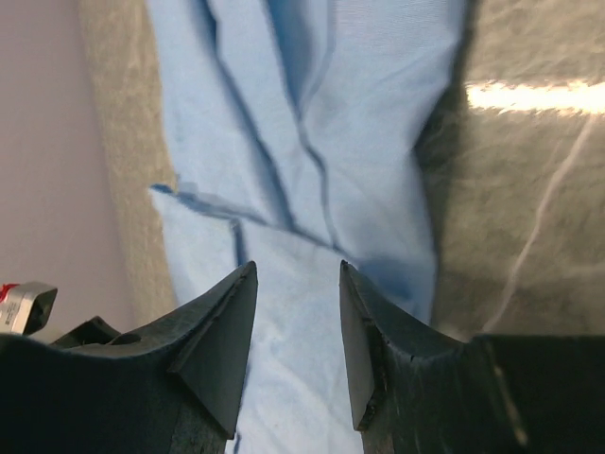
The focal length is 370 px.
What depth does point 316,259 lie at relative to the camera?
18.5cm

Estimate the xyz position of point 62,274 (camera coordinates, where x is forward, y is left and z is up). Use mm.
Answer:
(687, 462, -93)

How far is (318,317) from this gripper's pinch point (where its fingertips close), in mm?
60

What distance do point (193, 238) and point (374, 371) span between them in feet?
0.73

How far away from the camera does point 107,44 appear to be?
1.550 ft

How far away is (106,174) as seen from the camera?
0.68 m

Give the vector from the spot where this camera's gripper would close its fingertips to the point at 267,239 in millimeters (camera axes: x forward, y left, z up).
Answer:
(59, 18, 10)

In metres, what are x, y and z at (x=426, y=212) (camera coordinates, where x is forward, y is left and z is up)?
(0.131, -0.041, 0.005)

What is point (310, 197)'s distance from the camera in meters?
0.18

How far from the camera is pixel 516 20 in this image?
0.10 metres

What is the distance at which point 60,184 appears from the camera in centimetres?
64.7

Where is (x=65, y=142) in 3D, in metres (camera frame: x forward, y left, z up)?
(0.634, 0.421, 0.142)

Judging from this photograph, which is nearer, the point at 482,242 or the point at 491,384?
the point at 491,384

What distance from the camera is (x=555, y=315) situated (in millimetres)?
104

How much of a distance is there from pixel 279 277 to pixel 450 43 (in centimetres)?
14.5

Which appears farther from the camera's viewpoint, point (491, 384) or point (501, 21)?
point (501, 21)

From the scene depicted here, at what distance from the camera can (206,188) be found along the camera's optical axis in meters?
0.26

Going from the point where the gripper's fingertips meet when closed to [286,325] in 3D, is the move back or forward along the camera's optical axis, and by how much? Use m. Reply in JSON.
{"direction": "forward", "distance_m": 0.070}

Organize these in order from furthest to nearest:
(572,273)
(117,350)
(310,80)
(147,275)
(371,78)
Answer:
(147,275)
(310,80)
(371,78)
(572,273)
(117,350)

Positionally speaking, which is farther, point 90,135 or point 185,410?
point 90,135

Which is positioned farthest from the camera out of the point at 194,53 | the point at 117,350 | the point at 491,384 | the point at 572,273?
the point at 194,53

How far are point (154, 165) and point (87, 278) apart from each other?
44.0 centimetres

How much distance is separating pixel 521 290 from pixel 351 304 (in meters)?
0.05

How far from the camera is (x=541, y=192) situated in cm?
10.0

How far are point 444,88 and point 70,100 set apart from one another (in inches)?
27.42

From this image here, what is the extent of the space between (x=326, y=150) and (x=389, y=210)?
3.7 cm

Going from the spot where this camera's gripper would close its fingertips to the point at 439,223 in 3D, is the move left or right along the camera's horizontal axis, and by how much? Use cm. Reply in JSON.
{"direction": "right", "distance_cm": 5.0}
